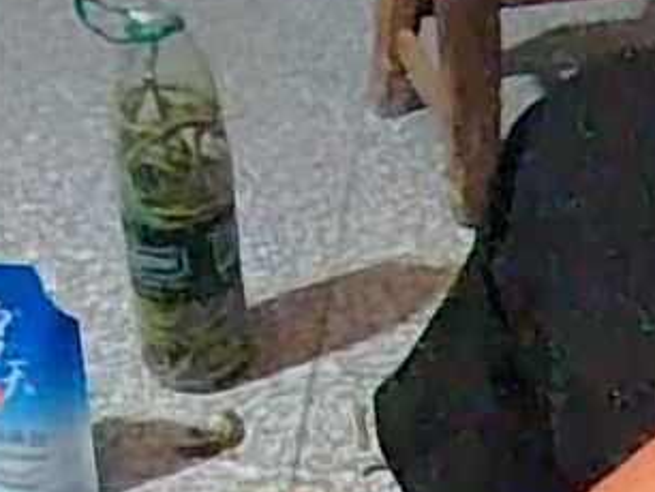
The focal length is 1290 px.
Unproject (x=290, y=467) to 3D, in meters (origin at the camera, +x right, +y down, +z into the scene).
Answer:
(-0.028, 0.165, 0.946)

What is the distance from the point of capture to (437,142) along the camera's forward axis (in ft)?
4.372

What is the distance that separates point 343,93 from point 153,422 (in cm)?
56.5

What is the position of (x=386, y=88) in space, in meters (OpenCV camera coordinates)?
(0.060, -0.161, 1.348)

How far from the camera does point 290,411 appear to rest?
99.9cm

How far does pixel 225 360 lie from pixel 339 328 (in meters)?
0.111

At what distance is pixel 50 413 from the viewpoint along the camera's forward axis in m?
0.870

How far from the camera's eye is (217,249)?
0.939 metres

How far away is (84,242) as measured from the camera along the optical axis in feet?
3.966

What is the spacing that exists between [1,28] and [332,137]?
0.512 meters

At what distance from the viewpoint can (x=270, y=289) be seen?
1137mm

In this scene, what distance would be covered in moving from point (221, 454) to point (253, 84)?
585 mm

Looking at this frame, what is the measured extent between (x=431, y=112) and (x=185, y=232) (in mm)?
495

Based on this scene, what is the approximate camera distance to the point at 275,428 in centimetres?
98.0

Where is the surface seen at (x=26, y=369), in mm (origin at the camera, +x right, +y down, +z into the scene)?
(-203, 83, 856)

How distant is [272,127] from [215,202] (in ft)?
1.533

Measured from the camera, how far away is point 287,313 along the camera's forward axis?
1099mm

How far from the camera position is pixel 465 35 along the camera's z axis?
111.4cm
